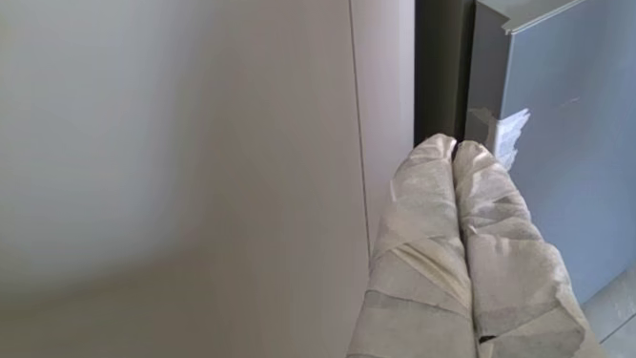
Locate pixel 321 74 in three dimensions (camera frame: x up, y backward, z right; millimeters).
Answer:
(87, -535, 4)

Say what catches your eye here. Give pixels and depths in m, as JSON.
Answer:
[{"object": "grey bottom fridge door", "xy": [625, 93], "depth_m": 0.694}]

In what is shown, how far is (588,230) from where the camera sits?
914 mm

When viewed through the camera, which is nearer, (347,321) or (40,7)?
(40,7)

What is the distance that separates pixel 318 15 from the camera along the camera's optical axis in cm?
49.4

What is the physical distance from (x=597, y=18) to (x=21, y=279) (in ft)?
1.73

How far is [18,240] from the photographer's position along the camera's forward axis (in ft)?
1.54

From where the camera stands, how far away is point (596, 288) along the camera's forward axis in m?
1.14

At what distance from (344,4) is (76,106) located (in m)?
0.21

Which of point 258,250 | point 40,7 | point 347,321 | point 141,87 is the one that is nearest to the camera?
point 40,7

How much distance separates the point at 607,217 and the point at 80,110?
2.554 ft

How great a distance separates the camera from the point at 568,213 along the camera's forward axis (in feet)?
2.69

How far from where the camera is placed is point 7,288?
492 mm

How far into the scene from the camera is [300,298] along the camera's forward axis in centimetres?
73.1

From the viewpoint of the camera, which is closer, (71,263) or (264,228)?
(71,263)

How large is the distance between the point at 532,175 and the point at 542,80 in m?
0.14

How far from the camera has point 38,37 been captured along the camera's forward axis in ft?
1.28

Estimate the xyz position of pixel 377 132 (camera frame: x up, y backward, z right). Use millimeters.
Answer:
(47, -625, 59)
